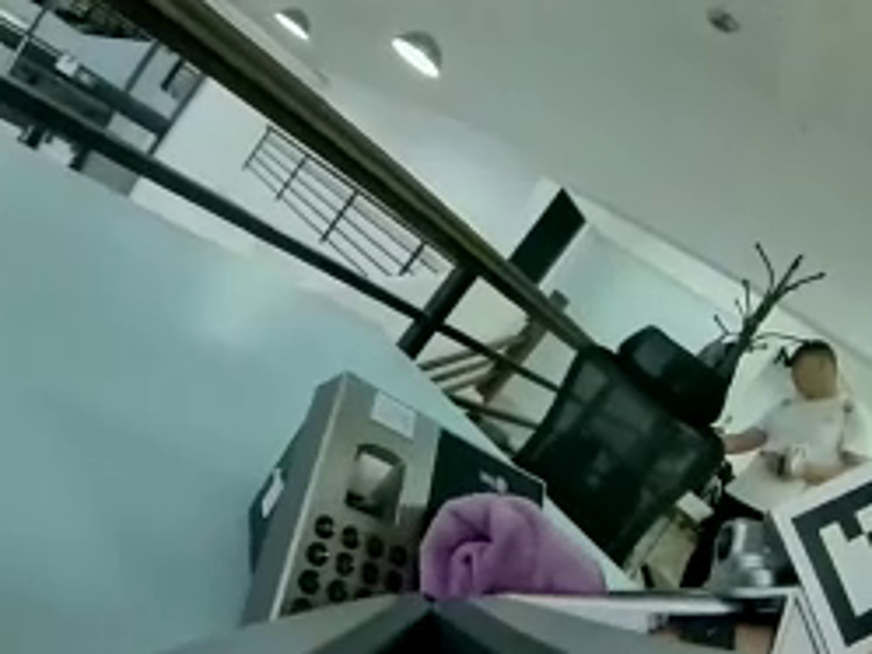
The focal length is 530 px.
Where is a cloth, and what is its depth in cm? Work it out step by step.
Location: (485, 543)
Edge pixels: (420, 547), (571, 542)
Size in the image = √((571 − 420)² + (547 − 542)²) = 151 px
Real size ≈ 7.1 cm
Depth = focal length × real size ÷ size in the image = 530 × 7.1 ÷ 151 = 24.9 cm
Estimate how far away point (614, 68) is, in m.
4.282
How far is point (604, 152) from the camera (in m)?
4.256
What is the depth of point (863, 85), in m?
2.687
